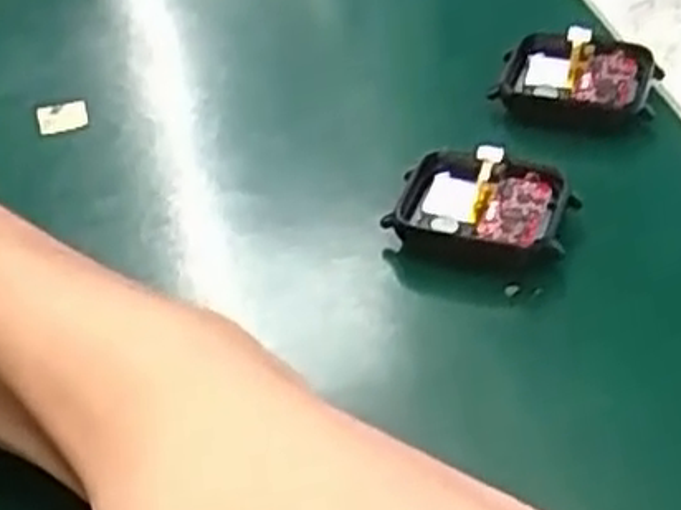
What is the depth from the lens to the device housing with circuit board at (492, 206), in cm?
28.9
